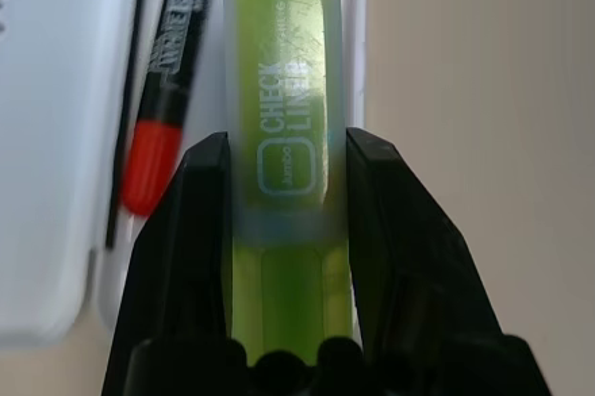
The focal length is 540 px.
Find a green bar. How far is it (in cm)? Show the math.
Position in the image: (277, 49)
Opposite edges: (230, 118), (343, 116)
Size in the image = √((343 - 230)² + (118 - 116)²) = 113 px
Real size ≈ 2.4 cm
Depth = focal length · real size / size in the image = 540 · 2.4 / 113 = 11.5 cm
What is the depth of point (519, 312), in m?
0.17
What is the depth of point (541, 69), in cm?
19.4
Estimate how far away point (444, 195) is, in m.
0.19
